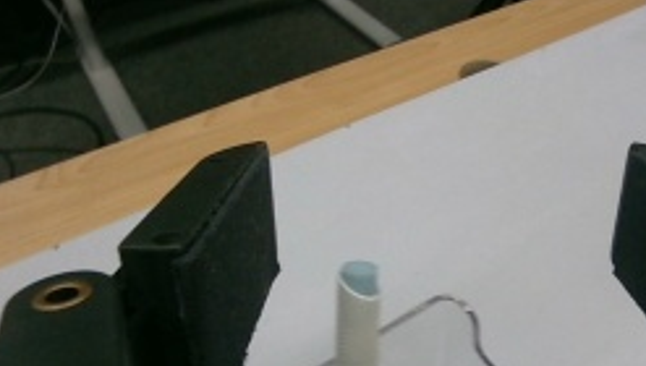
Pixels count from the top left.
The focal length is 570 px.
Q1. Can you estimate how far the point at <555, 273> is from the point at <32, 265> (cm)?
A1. 30.0 cm

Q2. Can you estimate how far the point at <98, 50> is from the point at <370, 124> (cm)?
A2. 143.2 cm

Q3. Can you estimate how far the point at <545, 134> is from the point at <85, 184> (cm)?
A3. 32.8 cm

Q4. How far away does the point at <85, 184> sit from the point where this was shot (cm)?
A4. 42.1 cm

